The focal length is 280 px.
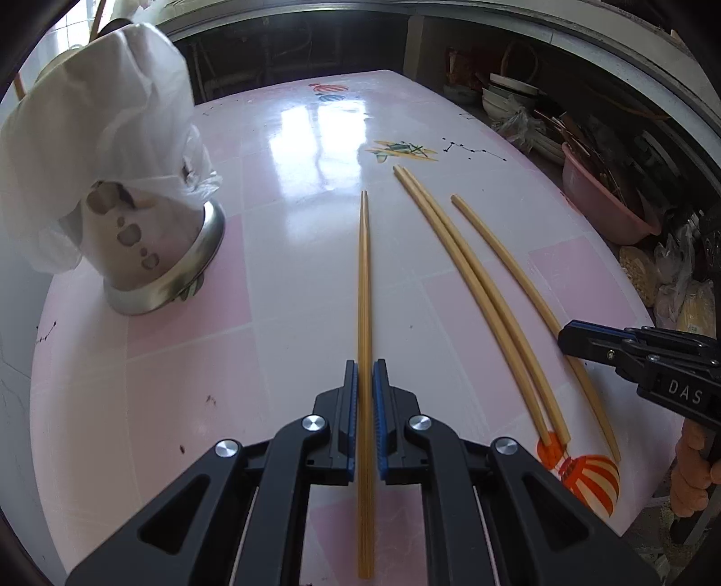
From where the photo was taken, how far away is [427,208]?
0.195 m

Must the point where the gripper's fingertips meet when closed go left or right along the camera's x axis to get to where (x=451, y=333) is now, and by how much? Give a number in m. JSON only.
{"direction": "right", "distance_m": 0.051}

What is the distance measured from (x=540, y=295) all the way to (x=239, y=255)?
0.207 meters

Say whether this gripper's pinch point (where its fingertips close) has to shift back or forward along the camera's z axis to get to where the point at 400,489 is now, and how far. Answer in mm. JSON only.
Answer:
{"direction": "back", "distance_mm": 24}

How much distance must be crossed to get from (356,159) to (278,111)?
18.9cm

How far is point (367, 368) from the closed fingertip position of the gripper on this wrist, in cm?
0.5

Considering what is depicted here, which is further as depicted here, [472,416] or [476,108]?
[476,108]

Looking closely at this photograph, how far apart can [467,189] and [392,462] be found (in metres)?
0.227

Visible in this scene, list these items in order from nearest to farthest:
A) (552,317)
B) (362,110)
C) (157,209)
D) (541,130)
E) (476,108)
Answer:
(157,209) < (552,317) < (362,110) < (541,130) < (476,108)

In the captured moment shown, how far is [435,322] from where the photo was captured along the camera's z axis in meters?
0.151

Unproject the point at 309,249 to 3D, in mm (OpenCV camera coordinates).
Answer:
(-33, -35, 175)

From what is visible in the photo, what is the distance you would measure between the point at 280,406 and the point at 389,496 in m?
0.067

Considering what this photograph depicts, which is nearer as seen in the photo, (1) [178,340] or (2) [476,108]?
(1) [178,340]

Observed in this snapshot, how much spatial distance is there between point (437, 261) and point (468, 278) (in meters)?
0.023

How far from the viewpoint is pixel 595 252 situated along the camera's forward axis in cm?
19.1

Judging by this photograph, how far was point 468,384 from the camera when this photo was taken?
0.437 ft

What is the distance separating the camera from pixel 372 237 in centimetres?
18.2

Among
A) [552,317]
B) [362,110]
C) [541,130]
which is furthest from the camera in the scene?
[541,130]

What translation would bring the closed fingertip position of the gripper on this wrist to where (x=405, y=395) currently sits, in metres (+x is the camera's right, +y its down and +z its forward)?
(0.017, -0.001, -0.033)

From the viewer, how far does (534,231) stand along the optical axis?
19.7 cm

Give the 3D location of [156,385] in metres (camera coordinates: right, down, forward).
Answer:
(-0.117, 0.047, 0.123)

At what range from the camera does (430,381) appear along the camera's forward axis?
13.4 cm

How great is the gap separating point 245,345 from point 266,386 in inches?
1.02

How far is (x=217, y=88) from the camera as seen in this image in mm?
1032

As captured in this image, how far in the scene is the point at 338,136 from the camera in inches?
10.23

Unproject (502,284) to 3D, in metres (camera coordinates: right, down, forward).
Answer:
(0.094, -0.013, 0.167)

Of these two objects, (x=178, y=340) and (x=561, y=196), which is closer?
(x=178, y=340)
